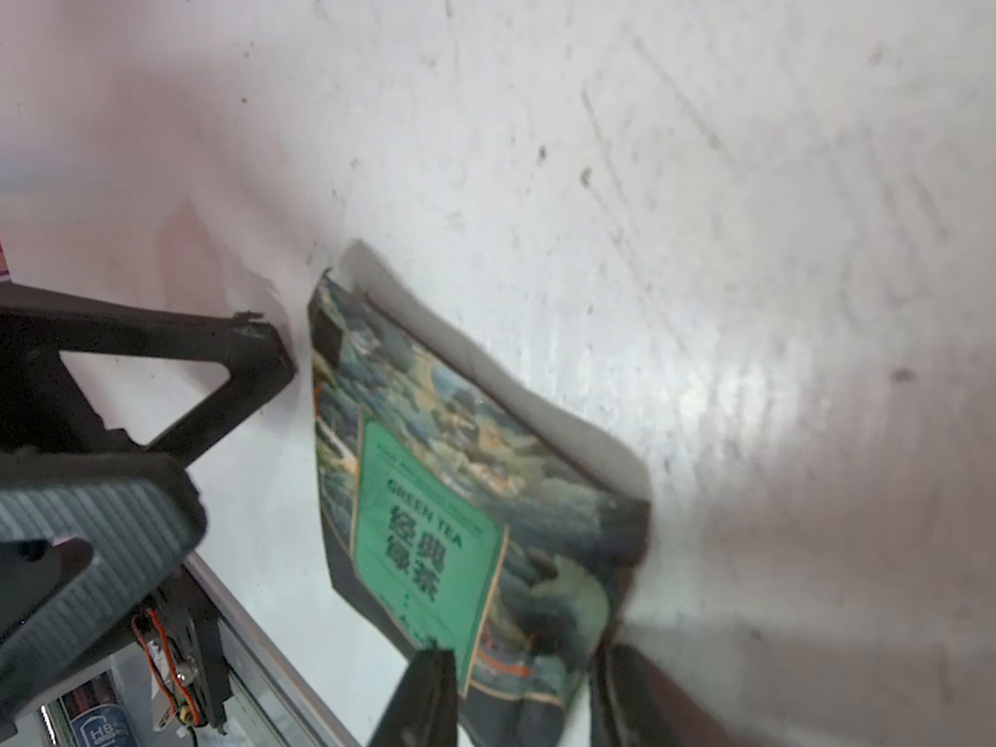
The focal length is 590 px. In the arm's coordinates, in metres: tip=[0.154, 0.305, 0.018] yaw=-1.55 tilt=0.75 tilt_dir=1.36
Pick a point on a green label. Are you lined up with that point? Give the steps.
Green label: at (425, 544)
Where the gripper would land if it went straight down: (562, 664)
Gap right in the image ≈ -0.033 m
Gap up in the image ≈ 0.008 m
Image right, in the arm's axes = (cos(yaw), sin(yaw)) = (cos(-1.55), sin(-1.55)) = (0.021, -1.000)
Image up, in the arm's axes = (-sin(yaw), cos(yaw)) = (1.000, 0.021)
Move = gap right * image right + gap up * image up = -0.033 * (0.021, -1.000) + 0.008 * (1.000, 0.021) = (0.007, 0.033) m
Target = tip + move = (0.154, 0.305) + (0.007, 0.033) = (0.161, 0.338) m
Length of the move = sqrt(0.007^2 + 0.033^2) = 0.034 m
Lined up (within 0.02 m)? 0.034 >= 0.02, so no
